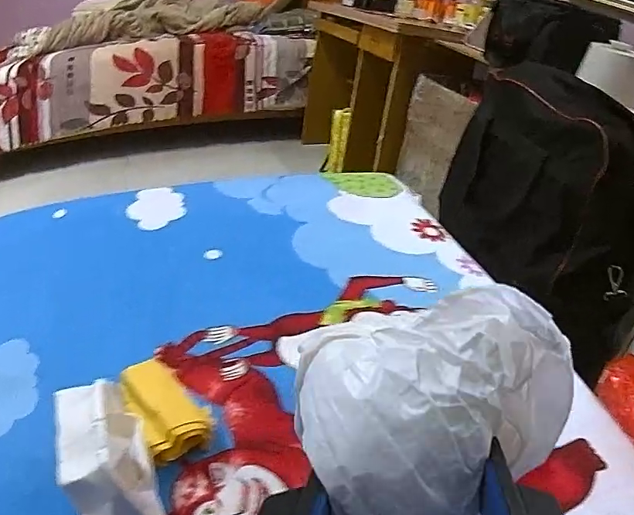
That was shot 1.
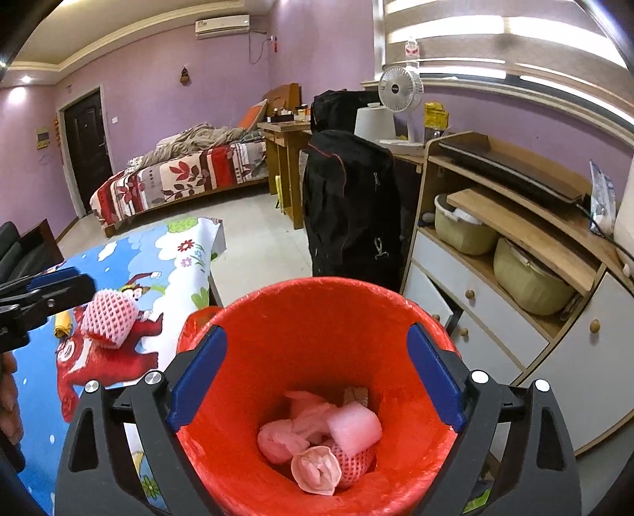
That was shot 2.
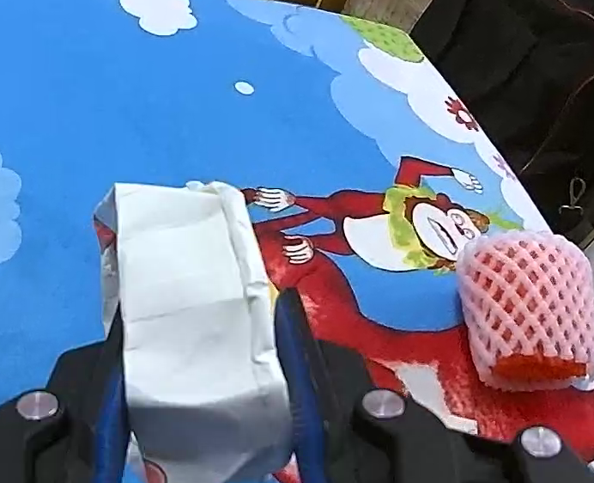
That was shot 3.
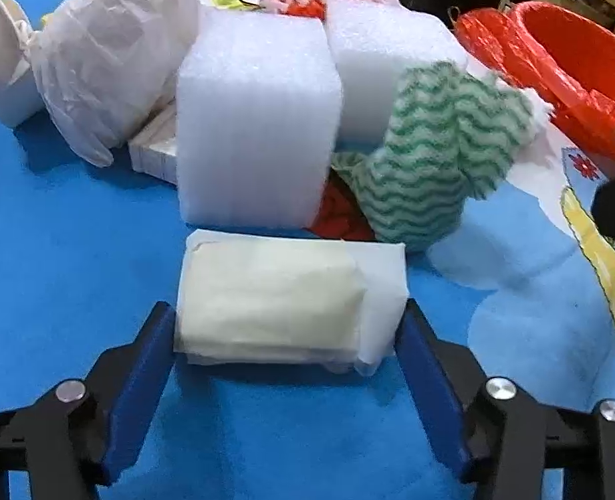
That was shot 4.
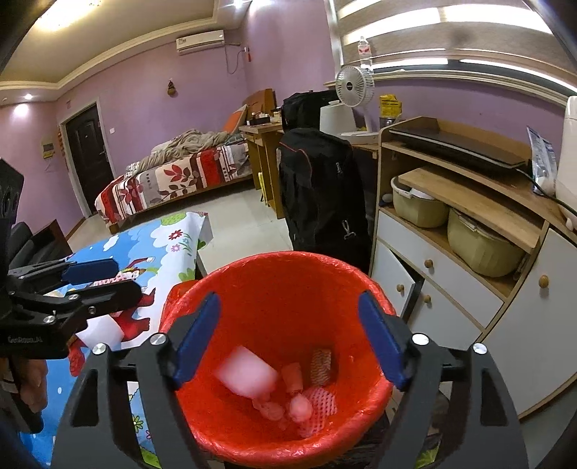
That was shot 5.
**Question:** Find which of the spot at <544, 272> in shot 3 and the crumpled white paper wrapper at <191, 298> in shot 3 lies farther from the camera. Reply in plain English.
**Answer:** The spot at <544, 272> in shot 3, I'd say.

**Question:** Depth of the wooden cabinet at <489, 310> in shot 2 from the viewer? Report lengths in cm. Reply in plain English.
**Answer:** It's roughly 46.4cm from the lens.

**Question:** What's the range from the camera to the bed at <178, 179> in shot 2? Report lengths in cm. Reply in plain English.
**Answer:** About 189.7cm.

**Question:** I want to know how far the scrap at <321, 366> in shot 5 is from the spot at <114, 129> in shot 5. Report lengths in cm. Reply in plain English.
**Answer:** It's about 427.9cm.

